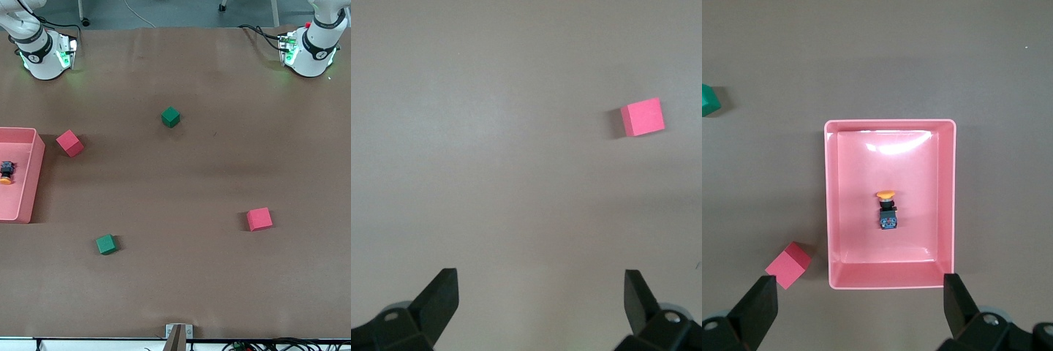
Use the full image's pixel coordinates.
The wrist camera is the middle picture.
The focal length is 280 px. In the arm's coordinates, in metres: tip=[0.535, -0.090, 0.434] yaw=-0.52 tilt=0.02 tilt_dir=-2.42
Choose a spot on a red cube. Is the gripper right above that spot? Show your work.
Red cube: pixel (642, 117)
Where the gripper would land: (555, 186)
Gap right in the image ~ 0.164 m
Gap up in the image ~ 0.132 m
Image right, in the arm's axes = (cos(yaw), sin(yaw)) = (cos(-0.52), sin(-0.52)) = (0.868, -0.497)
Image up, in the arm's axes = (-sin(yaw), cos(yaw)) = (0.497, 0.868)
Move = gap right * image right + gap up * image up = 0.164 * (0.868, -0.497) + 0.132 * (0.497, 0.868) = (0.208, 0.033) m
Target = tip + move = (0.535, -0.090) + (0.208, 0.033) = (0.743, -0.057) m
Distance to move = sqrt(0.208**2 + 0.033**2) = 0.211 m
Lined up (within 0.02 m)? 0.211 >= 0.02, so no
